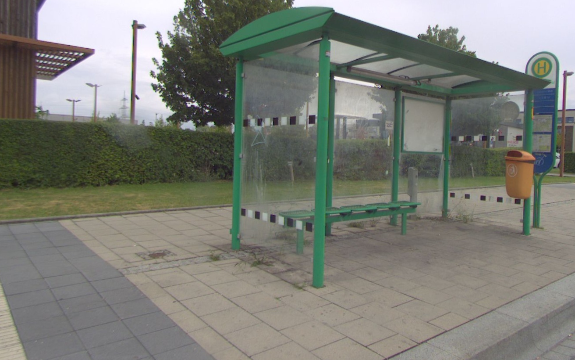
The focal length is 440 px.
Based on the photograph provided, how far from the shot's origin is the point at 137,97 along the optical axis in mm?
17862

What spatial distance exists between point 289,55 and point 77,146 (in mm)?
6726

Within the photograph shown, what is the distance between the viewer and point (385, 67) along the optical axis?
6.60m

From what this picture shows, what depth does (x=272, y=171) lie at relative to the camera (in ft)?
43.3

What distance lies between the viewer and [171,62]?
12031mm

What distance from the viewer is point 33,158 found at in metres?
9.56

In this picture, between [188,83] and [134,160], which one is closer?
[134,160]

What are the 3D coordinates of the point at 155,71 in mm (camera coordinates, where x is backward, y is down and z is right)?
(-13228, -3152, -3970)

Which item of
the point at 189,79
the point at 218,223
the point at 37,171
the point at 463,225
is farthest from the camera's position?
the point at 189,79

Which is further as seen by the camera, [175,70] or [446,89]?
[175,70]

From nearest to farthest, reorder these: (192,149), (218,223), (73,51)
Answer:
(218,223) < (192,149) < (73,51)

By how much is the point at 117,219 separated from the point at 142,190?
293cm

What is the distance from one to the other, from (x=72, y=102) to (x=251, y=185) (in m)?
47.6

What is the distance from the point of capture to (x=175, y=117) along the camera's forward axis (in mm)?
13527

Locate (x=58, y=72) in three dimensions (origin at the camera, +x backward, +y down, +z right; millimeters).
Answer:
(-19350, -4537, -9973)

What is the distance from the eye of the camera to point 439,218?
7621 millimetres

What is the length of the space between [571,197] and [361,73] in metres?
8.78

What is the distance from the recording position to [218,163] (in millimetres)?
12429

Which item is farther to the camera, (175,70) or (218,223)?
(175,70)

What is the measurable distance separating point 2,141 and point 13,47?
6758mm

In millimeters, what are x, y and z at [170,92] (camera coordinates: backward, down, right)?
(-13363, -2559, -3554)

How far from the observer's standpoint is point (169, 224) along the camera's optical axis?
6.51m

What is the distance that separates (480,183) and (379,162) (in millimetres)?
3668
